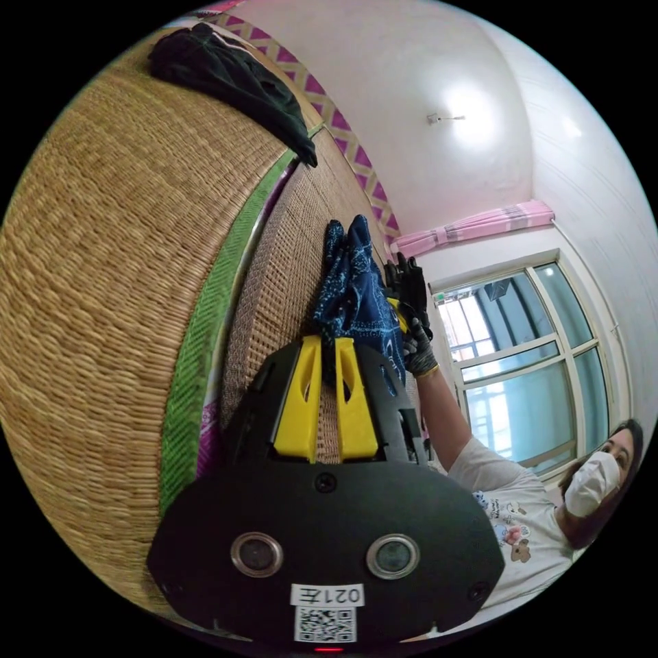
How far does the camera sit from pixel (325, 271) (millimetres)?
249 millimetres
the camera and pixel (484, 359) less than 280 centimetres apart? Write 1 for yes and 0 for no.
1
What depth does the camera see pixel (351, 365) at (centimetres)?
9.9 centimetres
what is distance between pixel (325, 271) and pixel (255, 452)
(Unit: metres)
0.229 metres
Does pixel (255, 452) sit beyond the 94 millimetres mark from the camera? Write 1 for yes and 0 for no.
0
